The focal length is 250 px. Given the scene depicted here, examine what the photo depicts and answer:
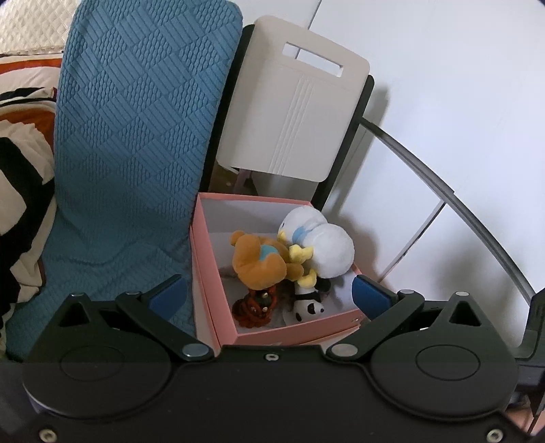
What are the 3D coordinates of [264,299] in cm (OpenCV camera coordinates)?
(-1.8, 13.2, 42.4)

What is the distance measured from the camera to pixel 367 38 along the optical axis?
27.27 inches

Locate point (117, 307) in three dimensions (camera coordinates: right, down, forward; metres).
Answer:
(-0.061, 0.033, 0.083)

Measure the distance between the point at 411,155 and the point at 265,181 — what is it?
93.8cm

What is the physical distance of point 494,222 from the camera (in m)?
0.35

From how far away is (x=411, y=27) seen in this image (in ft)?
1.66

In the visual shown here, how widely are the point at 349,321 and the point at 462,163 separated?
39.3cm

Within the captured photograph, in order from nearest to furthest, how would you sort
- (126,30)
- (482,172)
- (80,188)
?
(126,30)
(482,172)
(80,188)

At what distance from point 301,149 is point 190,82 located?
11.51 inches

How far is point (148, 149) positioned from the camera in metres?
0.47

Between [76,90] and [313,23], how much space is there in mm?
1151

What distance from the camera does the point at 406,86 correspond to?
0.56 metres

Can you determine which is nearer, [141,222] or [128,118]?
[128,118]

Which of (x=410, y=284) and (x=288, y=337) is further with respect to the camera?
(x=410, y=284)

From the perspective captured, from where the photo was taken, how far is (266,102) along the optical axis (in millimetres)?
495

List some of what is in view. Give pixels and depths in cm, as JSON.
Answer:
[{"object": "white plush duck", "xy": [327, 245], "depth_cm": 46.0}, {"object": "blue textured cushion", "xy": [136, 136], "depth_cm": 44.4}, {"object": "red-black toy", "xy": [254, 305], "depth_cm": 41.8}, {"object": "pink open box", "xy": [204, 272], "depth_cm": 45.2}, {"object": "small panda toy", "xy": [308, 308], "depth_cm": 47.9}, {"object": "orange plush bear", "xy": [258, 262], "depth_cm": 40.5}]

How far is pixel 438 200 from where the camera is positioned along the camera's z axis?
45.7 centimetres

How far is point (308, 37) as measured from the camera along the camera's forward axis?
433 mm
